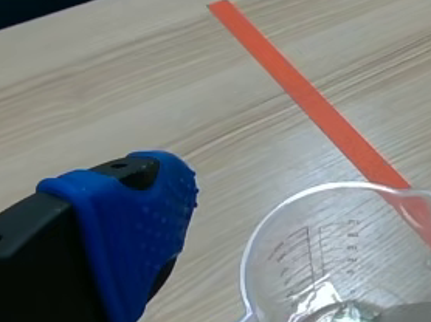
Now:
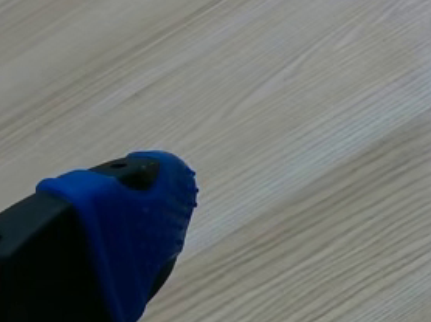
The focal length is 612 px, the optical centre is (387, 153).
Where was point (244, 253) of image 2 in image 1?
out of view
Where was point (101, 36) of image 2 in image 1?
out of view
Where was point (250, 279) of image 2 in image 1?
out of view
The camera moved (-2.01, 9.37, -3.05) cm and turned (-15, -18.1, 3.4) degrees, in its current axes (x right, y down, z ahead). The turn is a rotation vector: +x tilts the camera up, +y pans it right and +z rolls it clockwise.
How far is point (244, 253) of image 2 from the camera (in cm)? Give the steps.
In image 1: out of view, so can't triangulate
Depth ≈ 33.5 cm
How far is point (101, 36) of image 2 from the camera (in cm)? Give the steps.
In image 1: out of view, so can't triangulate
Depth ≈ 45.0 cm
